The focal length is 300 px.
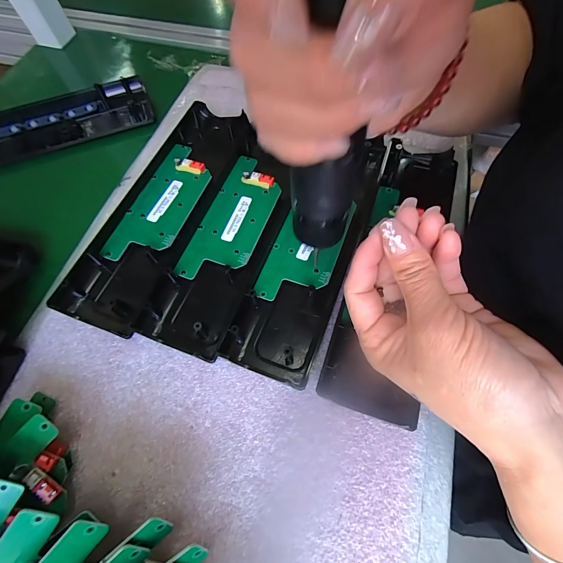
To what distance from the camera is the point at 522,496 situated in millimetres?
127

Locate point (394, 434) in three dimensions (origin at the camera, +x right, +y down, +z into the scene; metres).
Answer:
(0.075, 0.102, 0.202)

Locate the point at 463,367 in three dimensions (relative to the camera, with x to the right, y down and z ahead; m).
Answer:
(0.077, 0.036, 0.128)

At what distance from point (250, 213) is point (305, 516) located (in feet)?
0.743

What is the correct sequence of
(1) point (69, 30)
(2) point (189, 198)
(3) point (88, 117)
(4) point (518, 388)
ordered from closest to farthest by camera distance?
(4) point (518, 388) → (2) point (189, 198) → (3) point (88, 117) → (1) point (69, 30)

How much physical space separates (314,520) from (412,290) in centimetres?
14.8

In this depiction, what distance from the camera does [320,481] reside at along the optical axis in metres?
0.190

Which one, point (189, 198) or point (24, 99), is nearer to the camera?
point (189, 198)

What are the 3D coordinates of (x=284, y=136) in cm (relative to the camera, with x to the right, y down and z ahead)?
(0.1, -5.6, 11.8)

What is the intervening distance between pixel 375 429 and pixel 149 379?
6.49 inches

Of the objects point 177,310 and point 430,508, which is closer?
point 430,508

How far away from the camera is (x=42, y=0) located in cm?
39.8

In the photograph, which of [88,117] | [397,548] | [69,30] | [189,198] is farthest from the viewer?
[69,30]

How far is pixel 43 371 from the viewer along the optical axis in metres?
0.230

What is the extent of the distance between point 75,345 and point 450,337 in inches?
10.15

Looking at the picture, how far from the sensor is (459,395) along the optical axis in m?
0.129

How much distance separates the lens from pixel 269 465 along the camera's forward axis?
19.9 centimetres

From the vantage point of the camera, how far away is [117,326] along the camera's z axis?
24.2 cm

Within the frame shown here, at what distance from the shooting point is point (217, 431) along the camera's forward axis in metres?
0.211

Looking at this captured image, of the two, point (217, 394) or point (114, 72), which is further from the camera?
point (114, 72)

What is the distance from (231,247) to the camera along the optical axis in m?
0.261

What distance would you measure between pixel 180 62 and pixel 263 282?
0.358 metres

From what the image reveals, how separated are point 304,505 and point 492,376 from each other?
13.6 cm
